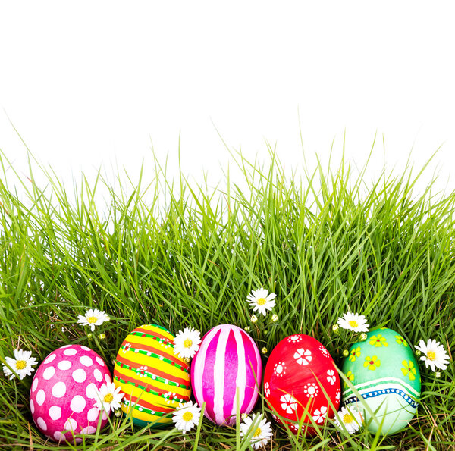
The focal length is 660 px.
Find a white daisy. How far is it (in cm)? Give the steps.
Pixel: (433, 354)
Opposite edges: (420, 340), (446, 368)
Size in the image = √((446 - 420)² + (368 - 340)²) = 38 px
Physical size ≈ 2.1 cm
Distance from the camera = focal length × physical size / size in the image = 660 × 2.1 / 38 = 36.5 cm
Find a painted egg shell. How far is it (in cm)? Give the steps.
Pixel: (383, 380)
Opposite edges: (375, 330), (392, 433)
Size in the image = √((392 - 375)² + (433 - 330)²) = 104 px
Physical size ≈ 5.7 cm
Distance from the camera = focal length × physical size / size in the image = 660 × 5.7 / 104 = 36.2 cm
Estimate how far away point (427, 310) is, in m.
0.397
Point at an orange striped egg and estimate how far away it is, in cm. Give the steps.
Pixel: (151, 376)
Opposite edges: (145, 325), (157, 427)
Size in the image = √((157 - 145)² + (427 - 325)²) = 103 px
Physical size ≈ 5.6 cm
Distance from the camera = focal length × physical size / size in the image = 660 × 5.6 / 103 = 35.9 cm
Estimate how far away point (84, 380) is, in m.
0.361
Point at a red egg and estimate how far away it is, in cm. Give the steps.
Pixel: (302, 383)
Opposite edges: (295, 335), (309, 433)
Size in the image = √((309 - 295)² + (433 - 335)²) = 99 px
Physical size ≈ 5.4 cm
Distance from the camera = focal length × physical size / size in the image = 660 × 5.4 / 99 = 36.0 cm
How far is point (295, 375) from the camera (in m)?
0.355
